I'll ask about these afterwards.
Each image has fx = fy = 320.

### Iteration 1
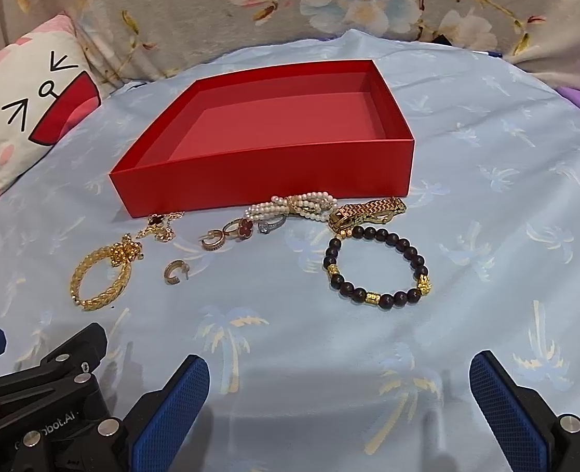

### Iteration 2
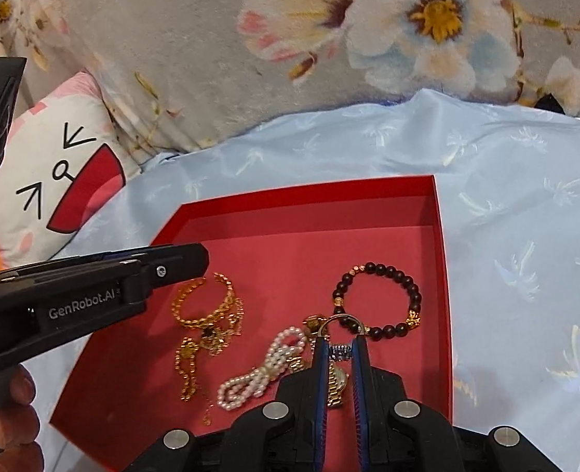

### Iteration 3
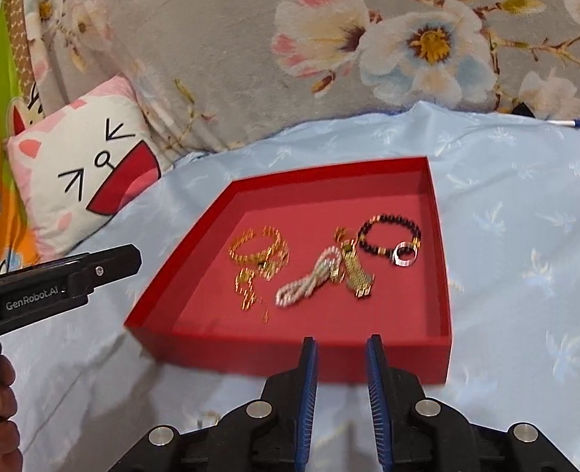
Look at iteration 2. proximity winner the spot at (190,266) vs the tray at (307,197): the spot at (190,266)

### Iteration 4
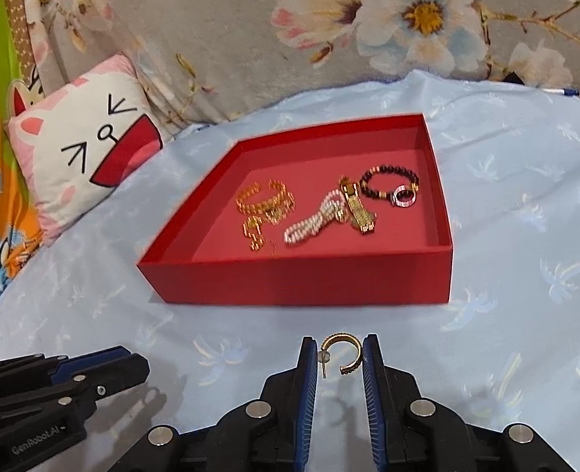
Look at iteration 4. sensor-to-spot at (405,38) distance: 17.9 inches
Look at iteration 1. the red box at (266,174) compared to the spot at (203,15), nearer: the red box at (266,174)
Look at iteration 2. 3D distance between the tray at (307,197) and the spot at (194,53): 13.8 inches
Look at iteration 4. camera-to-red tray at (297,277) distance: 8.2 inches
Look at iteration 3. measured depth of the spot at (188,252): 12.6 inches
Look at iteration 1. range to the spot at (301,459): 4.6 inches
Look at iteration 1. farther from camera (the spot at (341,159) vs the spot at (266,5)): the spot at (266,5)
